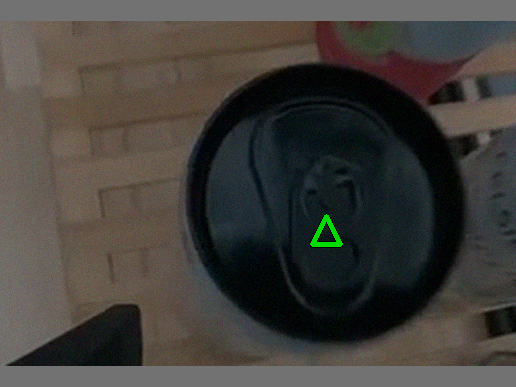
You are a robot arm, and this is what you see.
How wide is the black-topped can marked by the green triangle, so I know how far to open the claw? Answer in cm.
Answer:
5.3cm
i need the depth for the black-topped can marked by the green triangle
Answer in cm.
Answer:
Looks like 12.3cm.
